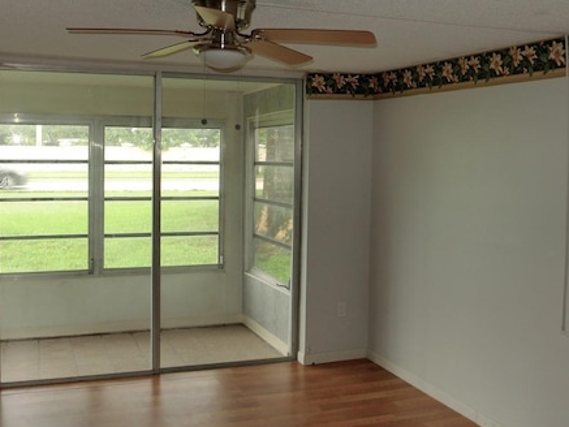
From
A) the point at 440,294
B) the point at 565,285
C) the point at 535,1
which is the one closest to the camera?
the point at 535,1

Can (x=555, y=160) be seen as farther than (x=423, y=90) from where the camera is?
No

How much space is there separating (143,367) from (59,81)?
7.08ft

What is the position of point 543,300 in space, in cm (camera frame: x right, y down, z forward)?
(140, 47, 384)

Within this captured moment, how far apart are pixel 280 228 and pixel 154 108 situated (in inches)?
53.5

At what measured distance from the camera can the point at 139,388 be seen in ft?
15.8

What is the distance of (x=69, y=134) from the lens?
4781 millimetres

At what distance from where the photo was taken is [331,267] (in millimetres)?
5496

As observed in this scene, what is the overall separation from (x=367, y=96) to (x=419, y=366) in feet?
6.80

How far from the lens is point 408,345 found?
203 inches

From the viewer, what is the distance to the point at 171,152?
5.07 meters

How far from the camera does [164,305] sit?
5.18 m

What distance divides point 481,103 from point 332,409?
216 centimetres

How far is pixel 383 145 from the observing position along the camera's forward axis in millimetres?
5367

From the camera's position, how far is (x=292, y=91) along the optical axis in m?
5.38

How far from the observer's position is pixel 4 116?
15.2 feet

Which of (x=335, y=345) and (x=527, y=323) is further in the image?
(x=335, y=345)

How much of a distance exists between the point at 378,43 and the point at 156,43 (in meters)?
1.26

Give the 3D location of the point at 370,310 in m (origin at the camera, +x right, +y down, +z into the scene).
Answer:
(0.69, 0.77, 5.63)

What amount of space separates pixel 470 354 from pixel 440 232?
817 mm

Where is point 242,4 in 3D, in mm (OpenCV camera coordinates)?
(-162, -813, 2657)

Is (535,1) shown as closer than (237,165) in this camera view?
Yes

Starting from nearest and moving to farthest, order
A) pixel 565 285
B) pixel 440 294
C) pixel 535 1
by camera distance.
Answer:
pixel 535 1, pixel 565 285, pixel 440 294
